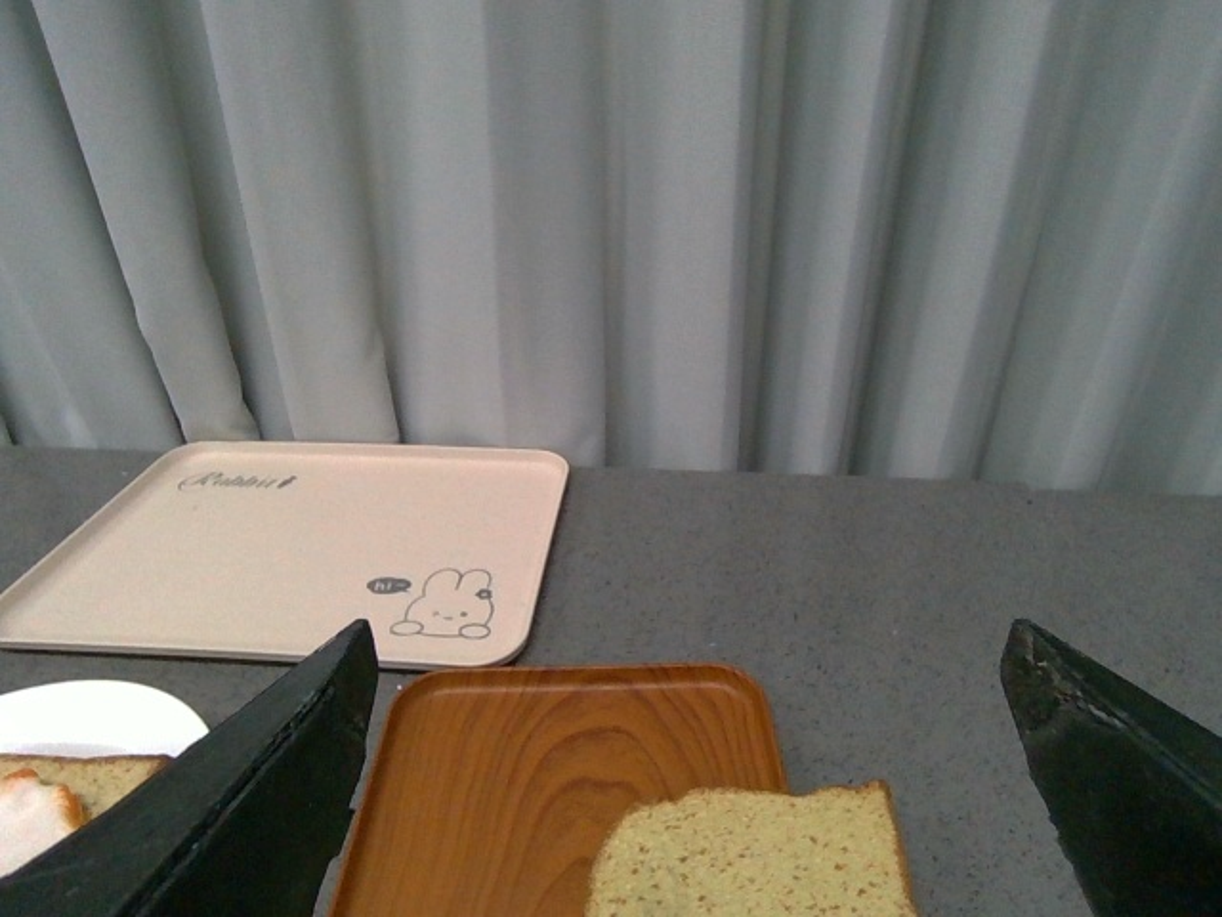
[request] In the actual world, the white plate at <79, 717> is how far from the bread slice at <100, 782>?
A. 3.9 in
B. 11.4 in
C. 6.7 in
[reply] A.
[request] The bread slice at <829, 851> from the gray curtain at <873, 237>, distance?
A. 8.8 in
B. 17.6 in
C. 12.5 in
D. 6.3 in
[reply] B.
